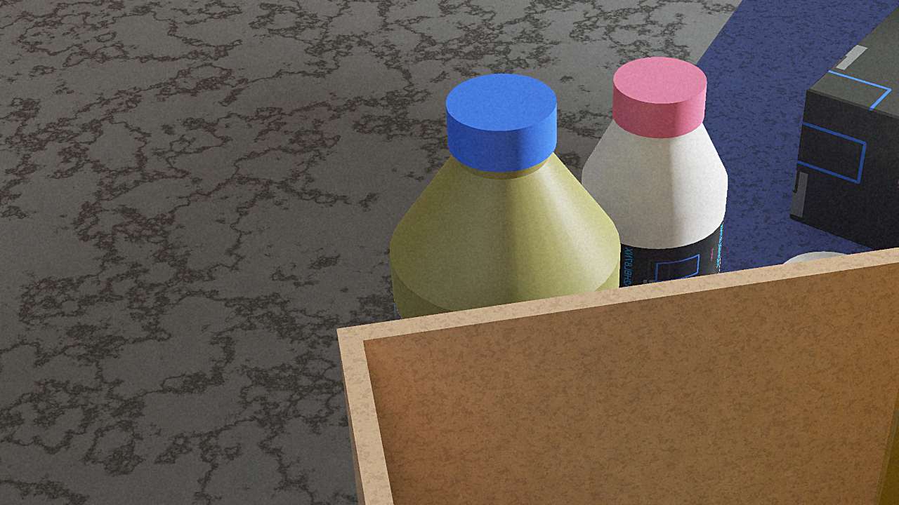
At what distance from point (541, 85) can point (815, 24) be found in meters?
0.396

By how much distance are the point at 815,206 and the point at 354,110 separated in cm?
143.5

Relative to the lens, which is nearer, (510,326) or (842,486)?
(510,326)

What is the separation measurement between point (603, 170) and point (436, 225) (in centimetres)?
9.4

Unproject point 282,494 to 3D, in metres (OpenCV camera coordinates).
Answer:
(-0.169, 0.246, 1.369)

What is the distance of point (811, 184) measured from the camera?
0.565m

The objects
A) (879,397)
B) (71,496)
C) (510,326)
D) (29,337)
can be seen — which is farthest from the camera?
(29,337)

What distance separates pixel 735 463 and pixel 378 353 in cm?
12.0

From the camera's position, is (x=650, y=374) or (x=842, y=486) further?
(x=842, y=486)

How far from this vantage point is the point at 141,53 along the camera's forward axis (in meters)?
2.128

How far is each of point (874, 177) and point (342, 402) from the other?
3.256 feet

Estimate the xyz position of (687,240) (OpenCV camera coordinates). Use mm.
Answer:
(79, -4, 448)

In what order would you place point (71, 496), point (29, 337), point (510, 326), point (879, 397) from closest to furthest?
point (510, 326)
point (879, 397)
point (71, 496)
point (29, 337)

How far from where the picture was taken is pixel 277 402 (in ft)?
4.848

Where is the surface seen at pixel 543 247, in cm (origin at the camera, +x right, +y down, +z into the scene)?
(2.6, -0.1, 36.7)

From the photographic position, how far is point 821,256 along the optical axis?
0.523 meters

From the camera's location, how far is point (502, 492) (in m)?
0.391

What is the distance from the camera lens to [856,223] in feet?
1.840

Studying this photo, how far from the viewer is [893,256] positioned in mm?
366

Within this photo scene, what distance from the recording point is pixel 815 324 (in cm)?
37.2

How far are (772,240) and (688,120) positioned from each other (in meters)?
0.156

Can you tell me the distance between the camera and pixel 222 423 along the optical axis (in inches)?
57.29

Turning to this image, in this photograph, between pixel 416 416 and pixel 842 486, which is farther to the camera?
pixel 842 486
